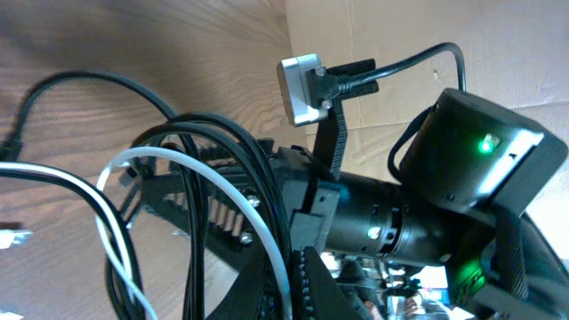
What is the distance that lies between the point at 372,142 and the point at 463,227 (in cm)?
67.1

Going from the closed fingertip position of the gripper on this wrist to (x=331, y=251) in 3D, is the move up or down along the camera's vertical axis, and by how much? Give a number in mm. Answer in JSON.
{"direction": "down", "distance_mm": 25}

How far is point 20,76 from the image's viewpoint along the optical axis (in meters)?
0.236

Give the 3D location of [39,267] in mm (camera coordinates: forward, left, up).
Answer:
(239, 206, -89)

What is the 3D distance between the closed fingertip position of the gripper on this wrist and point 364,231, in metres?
0.097

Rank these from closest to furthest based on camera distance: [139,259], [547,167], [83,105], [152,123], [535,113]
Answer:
1. [547,167]
2. [83,105]
3. [139,259]
4. [152,123]
5. [535,113]

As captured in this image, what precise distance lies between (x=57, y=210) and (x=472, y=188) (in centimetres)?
32.3

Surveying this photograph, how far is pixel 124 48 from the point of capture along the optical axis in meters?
0.328

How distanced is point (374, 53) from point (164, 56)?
575 mm

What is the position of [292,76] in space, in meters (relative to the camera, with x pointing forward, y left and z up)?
(0.164, -0.003, 0.048)

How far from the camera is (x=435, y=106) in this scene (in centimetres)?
17.2

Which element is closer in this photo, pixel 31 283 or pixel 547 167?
pixel 547 167

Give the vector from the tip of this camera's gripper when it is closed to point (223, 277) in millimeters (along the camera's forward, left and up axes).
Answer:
(371, 101, -156)

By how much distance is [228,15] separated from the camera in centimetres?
53.4

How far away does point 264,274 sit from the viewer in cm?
7.5

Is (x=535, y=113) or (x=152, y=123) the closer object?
(x=152, y=123)

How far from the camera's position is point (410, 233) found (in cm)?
18.4

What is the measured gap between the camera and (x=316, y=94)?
0.163 metres

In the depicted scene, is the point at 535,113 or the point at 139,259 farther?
the point at 535,113

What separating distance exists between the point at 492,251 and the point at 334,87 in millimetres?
136

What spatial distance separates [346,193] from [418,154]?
0.050 m

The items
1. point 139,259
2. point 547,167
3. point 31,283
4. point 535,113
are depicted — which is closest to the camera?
point 547,167

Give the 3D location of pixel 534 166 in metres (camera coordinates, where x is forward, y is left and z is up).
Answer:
(0.154, -0.133, -0.003)

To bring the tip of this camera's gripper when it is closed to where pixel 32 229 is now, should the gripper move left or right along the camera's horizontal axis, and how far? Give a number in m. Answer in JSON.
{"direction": "left", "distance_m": 0.209}

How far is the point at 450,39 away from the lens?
704mm

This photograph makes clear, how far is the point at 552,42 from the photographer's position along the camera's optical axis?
2.097 ft

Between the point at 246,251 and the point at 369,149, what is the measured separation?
29.58 inches
